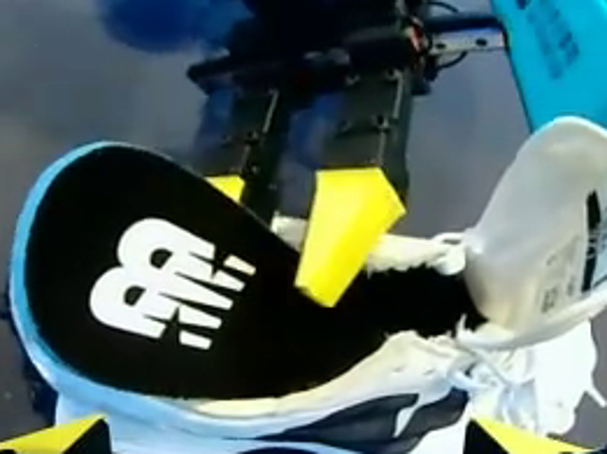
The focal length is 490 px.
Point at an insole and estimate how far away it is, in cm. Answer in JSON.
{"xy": [159, 289], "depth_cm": 11.8}
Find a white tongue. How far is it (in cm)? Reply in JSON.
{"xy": [559, 243], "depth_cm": 14.0}
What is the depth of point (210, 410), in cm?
13.5
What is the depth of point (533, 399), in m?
0.192
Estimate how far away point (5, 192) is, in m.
0.239
